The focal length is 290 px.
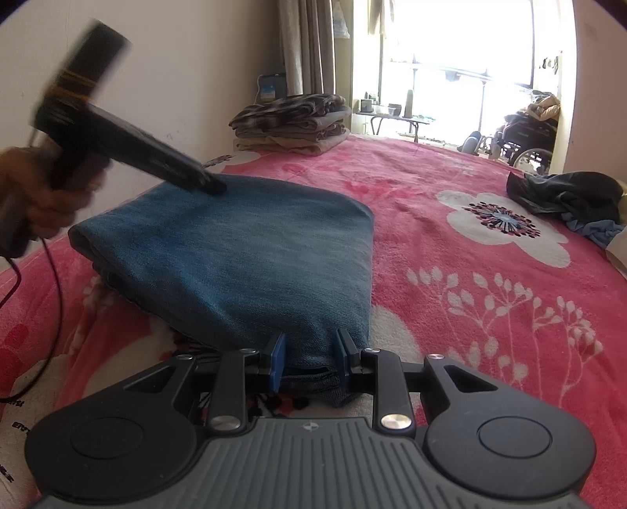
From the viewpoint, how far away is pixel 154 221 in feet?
0.738

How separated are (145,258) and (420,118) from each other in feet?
7.641

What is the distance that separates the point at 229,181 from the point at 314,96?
44.9cm

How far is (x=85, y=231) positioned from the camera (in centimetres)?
17.5

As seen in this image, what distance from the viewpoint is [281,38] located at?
1358mm

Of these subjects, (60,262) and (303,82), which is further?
(303,82)

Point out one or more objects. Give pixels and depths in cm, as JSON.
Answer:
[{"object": "folded blue jeans", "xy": [250, 255], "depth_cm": 21.3}, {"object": "pink blanket", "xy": [450, 313], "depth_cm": 20.7}]

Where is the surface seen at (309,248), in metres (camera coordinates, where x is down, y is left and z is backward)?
(-0.017, 0.000, -0.232)

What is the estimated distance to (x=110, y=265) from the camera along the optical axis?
0.580 feet

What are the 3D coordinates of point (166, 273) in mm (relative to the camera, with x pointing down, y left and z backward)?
(2, 96, -180)

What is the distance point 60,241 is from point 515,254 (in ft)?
2.021

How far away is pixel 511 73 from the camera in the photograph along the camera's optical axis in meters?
2.029

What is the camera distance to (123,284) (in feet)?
0.659

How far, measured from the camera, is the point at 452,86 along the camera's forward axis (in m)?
2.452

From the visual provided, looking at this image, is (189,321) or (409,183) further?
(409,183)

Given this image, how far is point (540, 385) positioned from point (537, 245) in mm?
253

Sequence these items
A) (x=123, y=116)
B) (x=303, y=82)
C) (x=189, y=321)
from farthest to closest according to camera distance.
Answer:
1. (x=303, y=82)
2. (x=123, y=116)
3. (x=189, y=321)

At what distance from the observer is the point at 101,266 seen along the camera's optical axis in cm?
18.8
